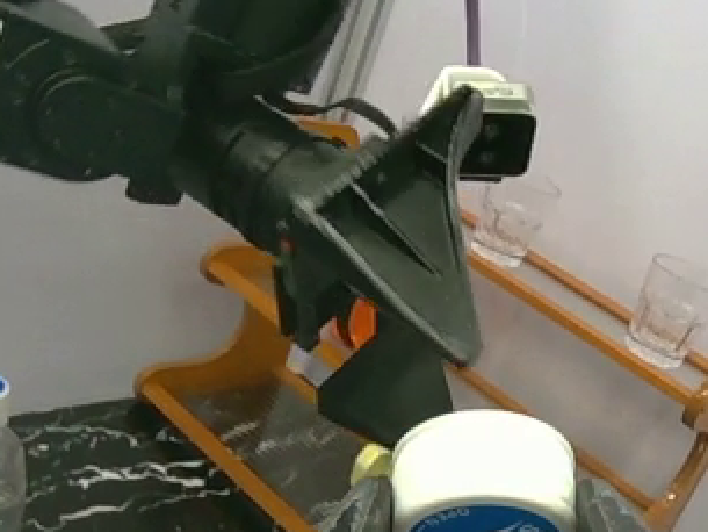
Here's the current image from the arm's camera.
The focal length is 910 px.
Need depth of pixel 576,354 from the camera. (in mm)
Estimated at 825 mm.
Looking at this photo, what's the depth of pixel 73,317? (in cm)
Close to 94.4 cm.
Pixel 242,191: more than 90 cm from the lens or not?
Nope
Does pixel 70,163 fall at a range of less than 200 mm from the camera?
Nope
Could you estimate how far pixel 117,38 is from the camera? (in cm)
Roughly 40.6 cm from the viewpoint.
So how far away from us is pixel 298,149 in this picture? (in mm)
394 mm or so.
